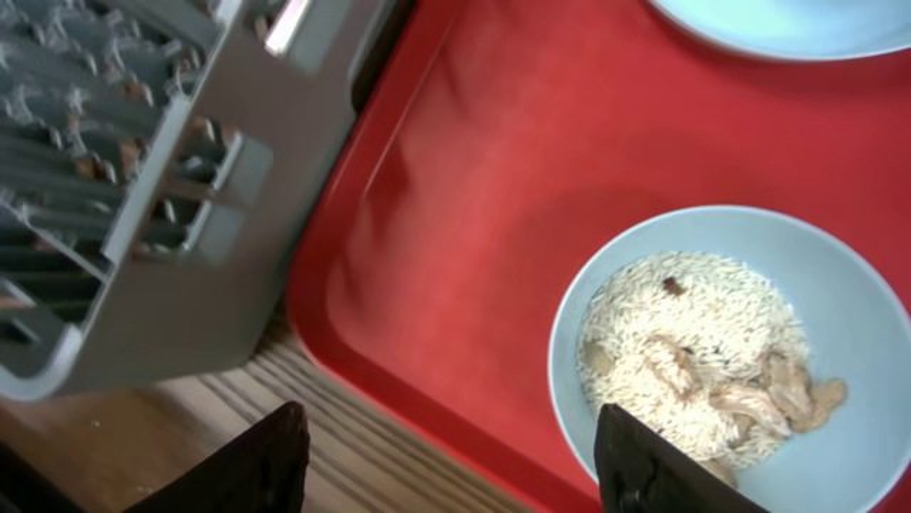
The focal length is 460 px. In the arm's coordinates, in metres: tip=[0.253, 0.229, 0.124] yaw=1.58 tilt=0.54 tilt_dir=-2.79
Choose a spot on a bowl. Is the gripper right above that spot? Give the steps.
Bowl: at (833, 470)
Going straight down, the gripper lands at: (507, 347)
Gap right in the image ≈ 0.128 m
Gap up in the image ≈ -0.041 m
Image right, in the arm's axes = (cos(yaw), sin(yaw)) = (cos(1.58), sin(1.58)) = (-0.009, 1.000)
Image up, in the arm's axes = (-sin(yaw), cos(yaw)) = (-1.000, -0.009)
Move = gap right × image right + gap up × image up = 0.128 × (-0.009, 1.000) + (-0.041) × (-1.000, -0.009) = (0.040, 0.128) m
Goal = tip + move = (0.253, 0.229) + (0.040, 0.128) = (0.293, 0.357) m
Distance to move = √(0.040² + 0.128²) = 0.134 m
Lined up (within 0.02 m)? 0.134 ≥ 0.02, so no
